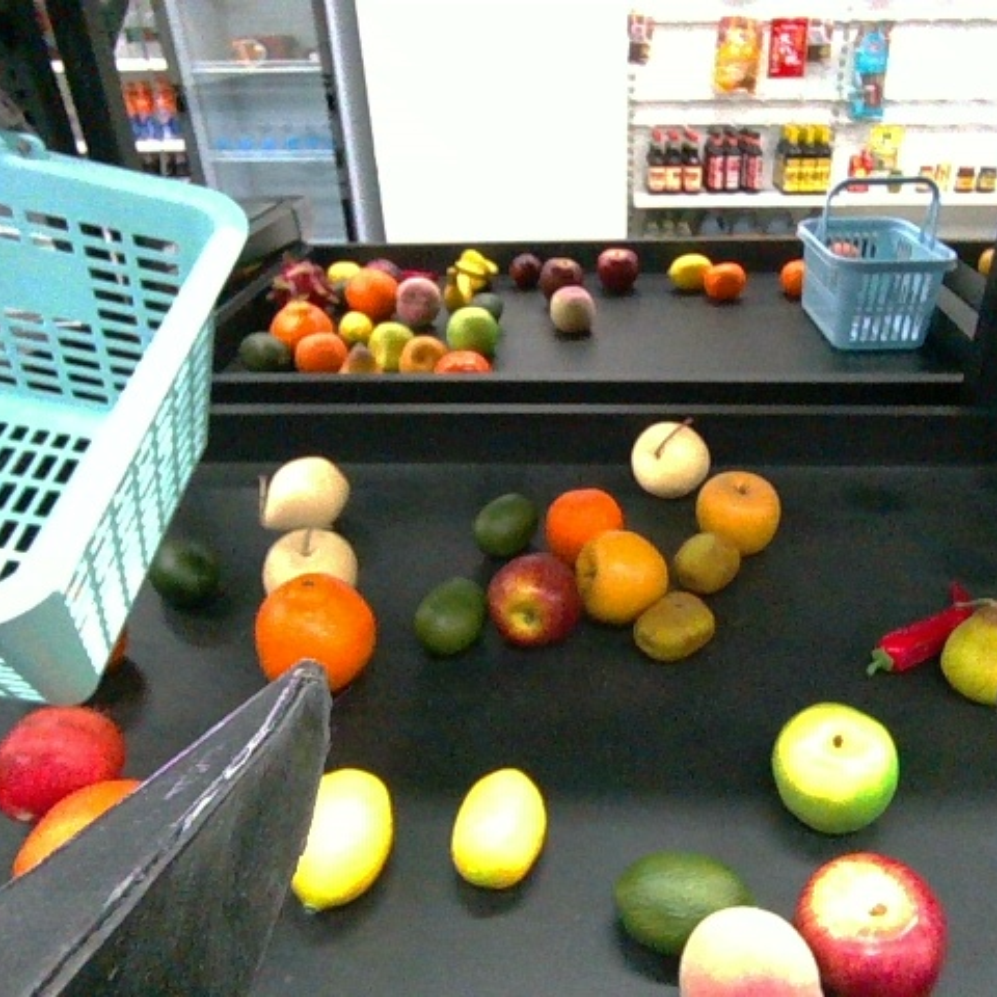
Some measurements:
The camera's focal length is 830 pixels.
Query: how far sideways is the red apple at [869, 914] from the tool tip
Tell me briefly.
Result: Around 5.7 inches right.
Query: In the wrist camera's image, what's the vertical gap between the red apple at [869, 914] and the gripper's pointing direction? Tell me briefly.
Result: I'd say 13.8 inches down.
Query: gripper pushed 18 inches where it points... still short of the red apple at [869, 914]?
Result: No
